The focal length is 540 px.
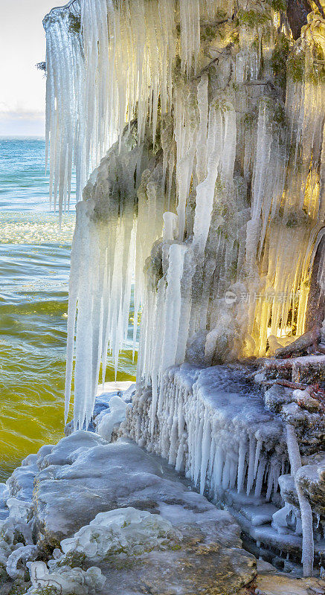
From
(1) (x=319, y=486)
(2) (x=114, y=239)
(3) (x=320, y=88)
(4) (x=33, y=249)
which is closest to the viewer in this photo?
(1) (x=319, y=486)

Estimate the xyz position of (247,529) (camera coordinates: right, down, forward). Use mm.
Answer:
(707, 1938, 4473)

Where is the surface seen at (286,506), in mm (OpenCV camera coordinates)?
(1019, 1718, 4402)

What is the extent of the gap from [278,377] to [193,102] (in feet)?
9.77

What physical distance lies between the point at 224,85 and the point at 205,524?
428 cm

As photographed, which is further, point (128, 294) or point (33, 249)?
point (33, 249)

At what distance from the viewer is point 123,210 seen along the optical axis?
6.56 m

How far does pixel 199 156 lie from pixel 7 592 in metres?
4.28

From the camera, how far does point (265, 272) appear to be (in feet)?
19.6

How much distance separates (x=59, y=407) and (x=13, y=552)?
5278mm

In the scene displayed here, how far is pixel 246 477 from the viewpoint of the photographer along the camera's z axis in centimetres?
490

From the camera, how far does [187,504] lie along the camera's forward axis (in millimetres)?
4555

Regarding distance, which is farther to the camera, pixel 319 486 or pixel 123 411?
pixel 123 411

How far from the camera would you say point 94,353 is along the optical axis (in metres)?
6.53

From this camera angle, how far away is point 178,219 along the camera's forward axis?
591 cm

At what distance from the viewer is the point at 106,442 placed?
660cm

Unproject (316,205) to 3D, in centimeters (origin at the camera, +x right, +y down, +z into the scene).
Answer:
(168, -100, 584)

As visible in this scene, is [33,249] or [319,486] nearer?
[319,486]

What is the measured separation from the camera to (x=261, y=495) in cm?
481

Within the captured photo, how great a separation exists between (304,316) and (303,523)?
2.59 meters

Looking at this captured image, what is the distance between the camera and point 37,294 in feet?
47.7

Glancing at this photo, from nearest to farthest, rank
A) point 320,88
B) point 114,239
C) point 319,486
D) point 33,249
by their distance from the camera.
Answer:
point 319,486, point 320,88, point 114,239, point 33,249

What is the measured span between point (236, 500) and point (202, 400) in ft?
3.03
